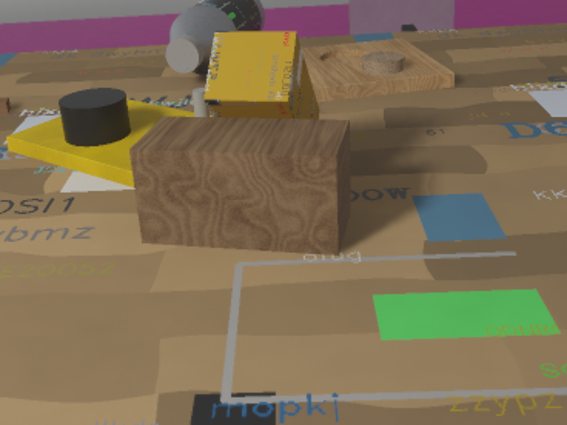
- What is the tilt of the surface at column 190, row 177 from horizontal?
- ~90 degrees
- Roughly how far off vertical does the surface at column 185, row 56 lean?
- ~0 degrees
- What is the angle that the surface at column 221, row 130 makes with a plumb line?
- ~90 degrees
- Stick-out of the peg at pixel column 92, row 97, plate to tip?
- ~1.1 inches
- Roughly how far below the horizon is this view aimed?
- ~27 degrees
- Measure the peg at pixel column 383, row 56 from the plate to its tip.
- ~0.4 inches
